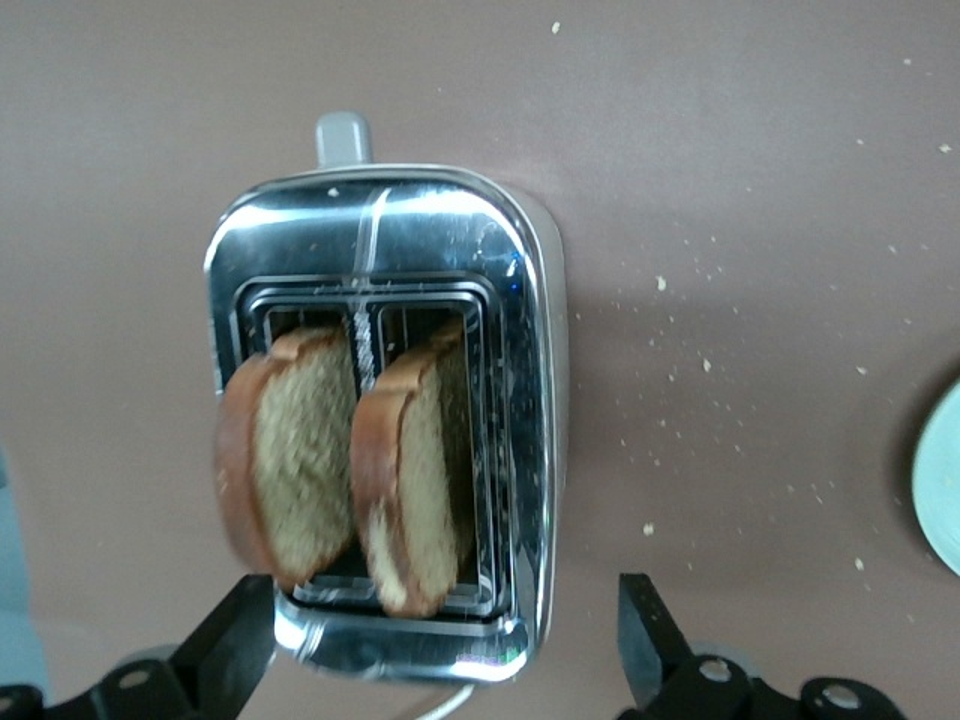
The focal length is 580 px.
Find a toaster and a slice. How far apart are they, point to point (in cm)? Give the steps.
Toaster: pixel (384, 251), depth ≈ 23.3 cm
Slice: pixel (288, 404), depth ≈ 23.8 cm
Gap across the image ≈ 7.4 cm
Depth gap = 23.8 - 23.3 = 0.5 cm
Distance = sqrt(gap across the image^2 + depth gap^2) = sqrt(7.4^2 + 0.5^2) = 7.4 cm
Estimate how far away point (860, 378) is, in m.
0.39
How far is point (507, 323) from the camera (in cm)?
23.5
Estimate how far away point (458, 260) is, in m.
0.23
